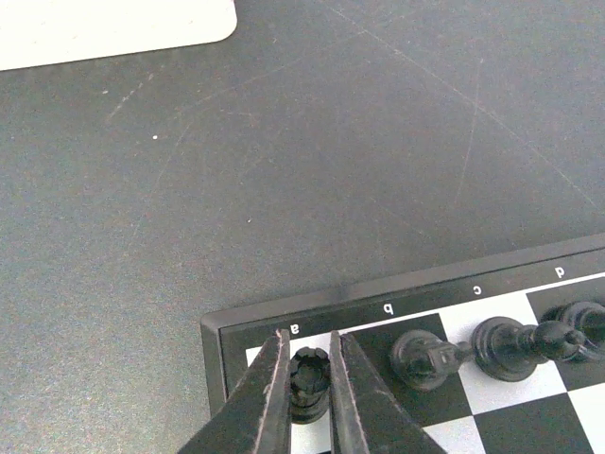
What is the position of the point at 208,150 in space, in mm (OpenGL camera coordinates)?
(-39, 34, -161)

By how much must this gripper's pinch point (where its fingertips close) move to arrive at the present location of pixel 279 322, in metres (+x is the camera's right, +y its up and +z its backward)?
(-0.009, 0.003, -0.024)

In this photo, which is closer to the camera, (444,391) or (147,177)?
(444,391)

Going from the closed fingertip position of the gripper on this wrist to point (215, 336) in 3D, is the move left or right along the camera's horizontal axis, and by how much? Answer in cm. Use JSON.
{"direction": "left", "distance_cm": 2.9}

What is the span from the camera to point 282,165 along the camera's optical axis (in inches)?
6.28

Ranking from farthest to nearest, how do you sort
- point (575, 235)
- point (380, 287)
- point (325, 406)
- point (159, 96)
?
point (159, 96)
point (575, 235)
point (380, 287)
point (325, 406)

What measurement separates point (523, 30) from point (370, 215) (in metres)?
0.141

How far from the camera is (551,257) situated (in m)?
0.133

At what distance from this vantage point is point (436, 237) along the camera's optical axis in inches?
5.85

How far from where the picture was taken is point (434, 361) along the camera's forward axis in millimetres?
94

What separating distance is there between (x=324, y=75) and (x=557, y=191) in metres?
0.117

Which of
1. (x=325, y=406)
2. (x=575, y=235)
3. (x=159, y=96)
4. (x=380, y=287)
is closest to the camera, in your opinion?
(x=325, y=406)

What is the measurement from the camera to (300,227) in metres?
0.149

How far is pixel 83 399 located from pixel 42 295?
1.65 inches

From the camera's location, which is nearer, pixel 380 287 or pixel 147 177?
pixel 380 287

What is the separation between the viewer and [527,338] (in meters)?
0.097

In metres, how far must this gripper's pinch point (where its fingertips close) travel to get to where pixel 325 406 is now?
0.019

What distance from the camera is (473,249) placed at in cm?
14.7

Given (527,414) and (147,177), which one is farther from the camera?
(147,177)

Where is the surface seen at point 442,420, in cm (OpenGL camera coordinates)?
(4.3, -5.8, -11.0)

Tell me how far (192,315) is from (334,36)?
0.153 metres

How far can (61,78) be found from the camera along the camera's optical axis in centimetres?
17.4

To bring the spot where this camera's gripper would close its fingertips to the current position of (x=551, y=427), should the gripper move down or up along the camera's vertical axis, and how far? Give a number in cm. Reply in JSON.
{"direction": "down", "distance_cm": 2.6}

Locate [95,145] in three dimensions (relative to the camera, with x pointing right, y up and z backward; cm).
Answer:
(-8.9, 3.6, -16.1)

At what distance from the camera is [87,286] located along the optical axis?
13.8 centimetres

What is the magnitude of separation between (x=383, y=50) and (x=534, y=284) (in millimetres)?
131

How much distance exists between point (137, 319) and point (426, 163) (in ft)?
0.437
